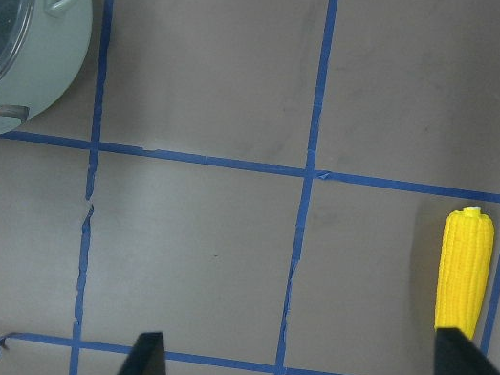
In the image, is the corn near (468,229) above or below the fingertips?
above
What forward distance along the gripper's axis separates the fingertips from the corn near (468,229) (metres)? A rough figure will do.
0.30 m
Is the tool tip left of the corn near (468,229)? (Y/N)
Y
